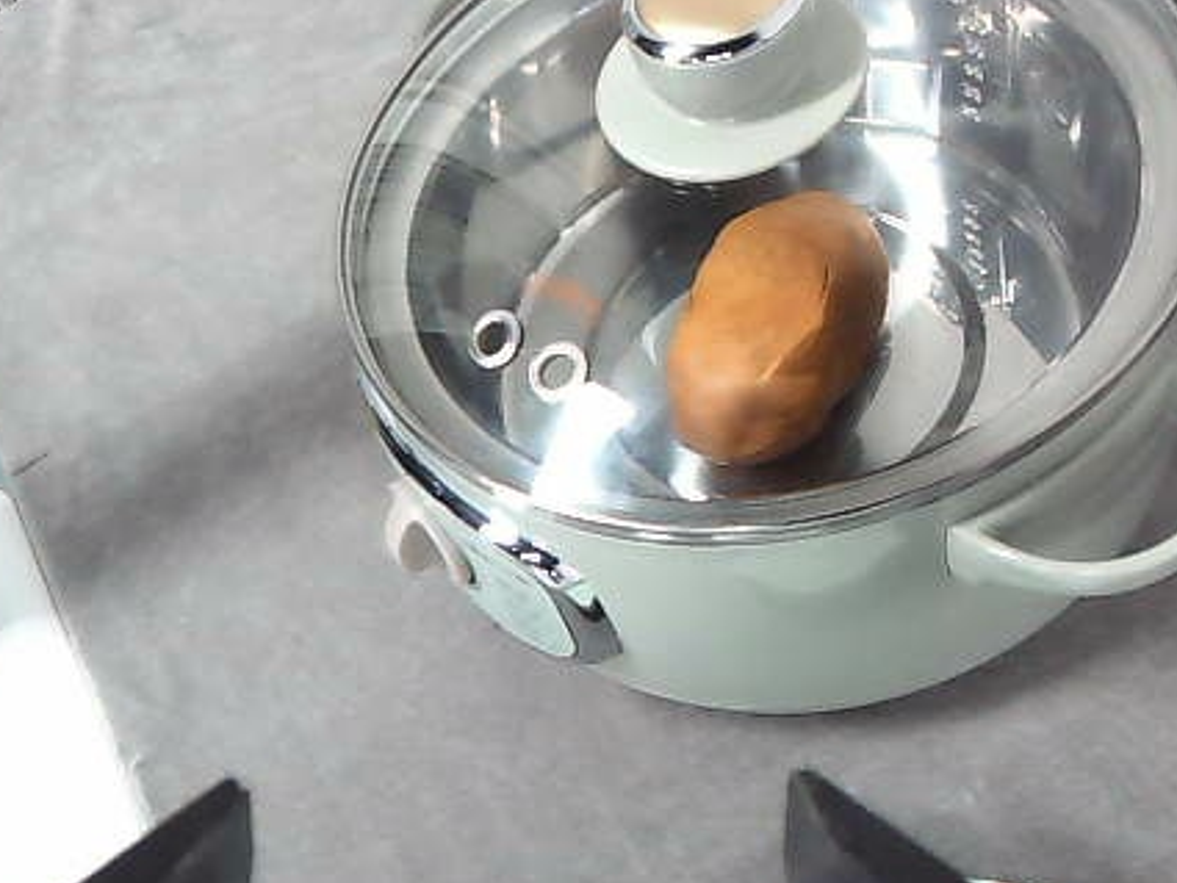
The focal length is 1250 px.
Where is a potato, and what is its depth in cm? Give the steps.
Position in the image: (776, 339)
Endpoints: (730, 463), (828, 195)
Size in the image = √((828 − 730)² + (463 − 195)²) = 285 px
Real size ≈ 8.8 cm
Distance from the camera = focal length × real size / size in the image = 1250 × 8.8 / 285 = 38.6 cm
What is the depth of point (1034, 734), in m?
0.388
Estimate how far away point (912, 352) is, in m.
0.416
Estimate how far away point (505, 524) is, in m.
0.336
